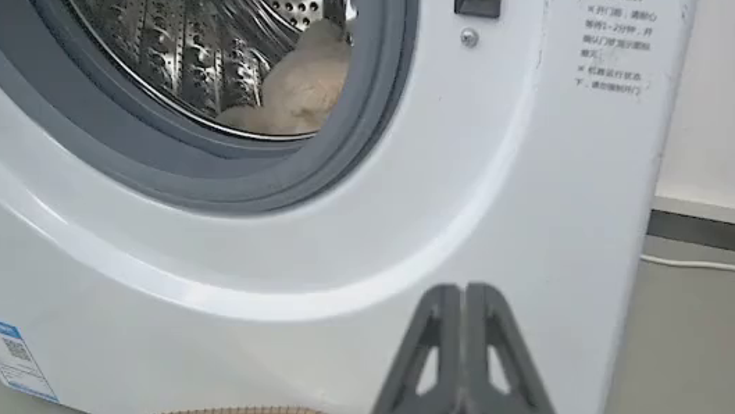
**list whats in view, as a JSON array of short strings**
["front-loading machine with round drum opening", "soft beige item in the drum", "sticker with QR code", "printed Chinese text", "screw", "white cable", "woven-looking rim at bottom edge", "gripper fingers"]

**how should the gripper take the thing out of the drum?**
Pinch a good fold of the soft material and pull it out slowly, keeping clear of the door seal.

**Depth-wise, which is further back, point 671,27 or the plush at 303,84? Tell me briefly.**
The plush at 303,84, by depth.

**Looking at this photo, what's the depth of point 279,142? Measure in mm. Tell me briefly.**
I'd estimate 530 millimeters.

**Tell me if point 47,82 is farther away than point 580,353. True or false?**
True

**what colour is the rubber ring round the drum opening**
dark grey

